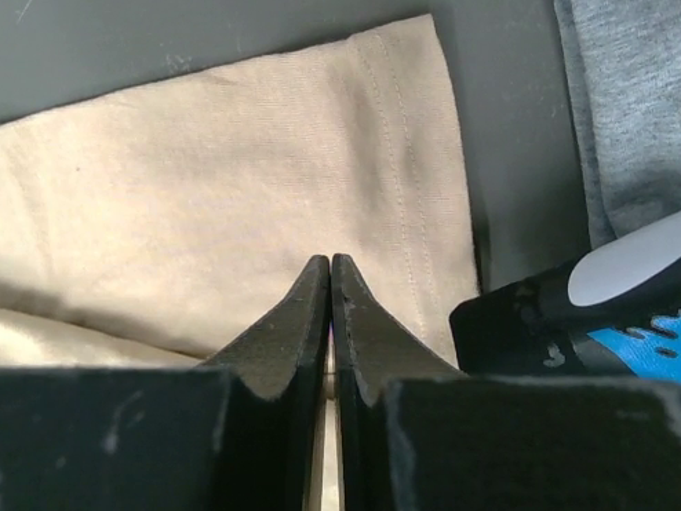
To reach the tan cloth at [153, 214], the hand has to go left.
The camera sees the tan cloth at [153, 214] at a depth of 20.3 centimeters.
